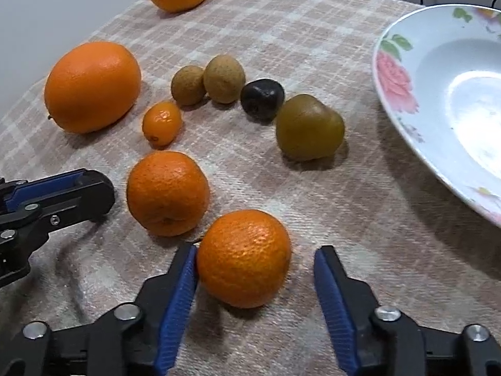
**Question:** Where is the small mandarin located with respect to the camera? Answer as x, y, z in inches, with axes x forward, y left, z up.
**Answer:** (4.1, 0.1, -1.1)

